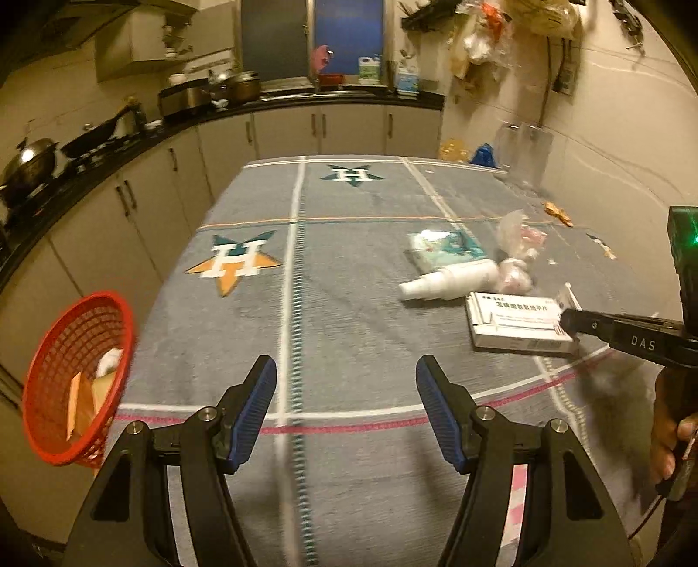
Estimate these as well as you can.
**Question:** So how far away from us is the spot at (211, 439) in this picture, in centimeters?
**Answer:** From the lens, the spot at (211, 439) is about 6.3 cm away.

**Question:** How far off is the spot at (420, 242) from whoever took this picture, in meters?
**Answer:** From the lens, the spot at (420, 242) is about 0.259 m away.

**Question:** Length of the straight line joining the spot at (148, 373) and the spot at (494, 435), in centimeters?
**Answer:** The 3D distance between the spot at (148, 373) and the spot at (494, 435) comes to 22.4 cm.

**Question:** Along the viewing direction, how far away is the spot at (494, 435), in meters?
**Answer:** The estimated depth of the spot at (494, 435) from the camera is 0.061 m.

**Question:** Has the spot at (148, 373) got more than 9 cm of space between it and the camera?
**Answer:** yes

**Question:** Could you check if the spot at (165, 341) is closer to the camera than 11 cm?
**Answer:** no

